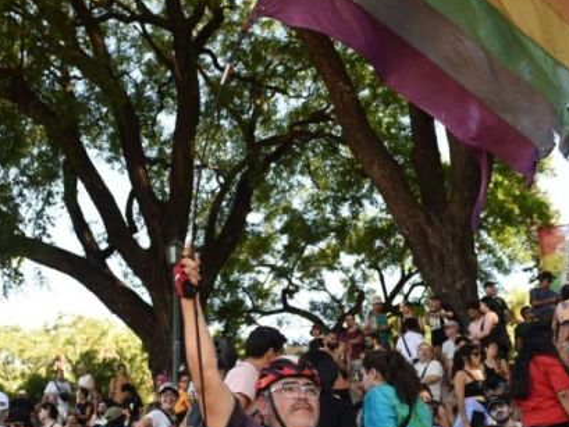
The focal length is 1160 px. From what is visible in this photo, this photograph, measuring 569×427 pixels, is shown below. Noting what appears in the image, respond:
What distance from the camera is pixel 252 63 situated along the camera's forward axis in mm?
22144

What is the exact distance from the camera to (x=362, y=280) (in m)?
28.1

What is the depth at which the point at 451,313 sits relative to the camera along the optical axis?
14.4 meters

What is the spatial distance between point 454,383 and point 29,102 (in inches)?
387

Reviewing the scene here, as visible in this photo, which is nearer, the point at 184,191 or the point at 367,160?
the point at 367,160

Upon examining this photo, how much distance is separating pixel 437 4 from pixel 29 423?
596 cm

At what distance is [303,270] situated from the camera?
28027 millimetres

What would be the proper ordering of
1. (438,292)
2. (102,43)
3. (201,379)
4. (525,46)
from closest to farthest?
(201,379)
(525,46)
(438,292)
(102,43)

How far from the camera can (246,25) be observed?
459 cm

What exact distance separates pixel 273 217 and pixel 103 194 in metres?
6.20

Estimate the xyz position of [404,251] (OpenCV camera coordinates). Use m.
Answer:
(2.78, 0.87, 26.90)

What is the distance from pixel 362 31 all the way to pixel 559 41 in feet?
4.29

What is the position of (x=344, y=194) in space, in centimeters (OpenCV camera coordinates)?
(124, -40, 2397)

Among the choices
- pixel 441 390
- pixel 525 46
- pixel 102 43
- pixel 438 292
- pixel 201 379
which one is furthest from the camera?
pixel 102 43

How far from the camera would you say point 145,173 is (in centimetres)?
2088

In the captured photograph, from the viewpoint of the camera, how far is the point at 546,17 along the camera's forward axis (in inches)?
257

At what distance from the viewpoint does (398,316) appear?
71.5 ft

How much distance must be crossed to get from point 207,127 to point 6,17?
44.0 ft

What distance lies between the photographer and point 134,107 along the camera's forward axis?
2140 cm

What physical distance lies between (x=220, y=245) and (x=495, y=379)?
11.5 metres

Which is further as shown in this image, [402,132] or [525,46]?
[402,132]

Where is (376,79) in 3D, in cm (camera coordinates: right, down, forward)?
(169, -246, 2136)

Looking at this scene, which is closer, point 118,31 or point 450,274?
point 450,274
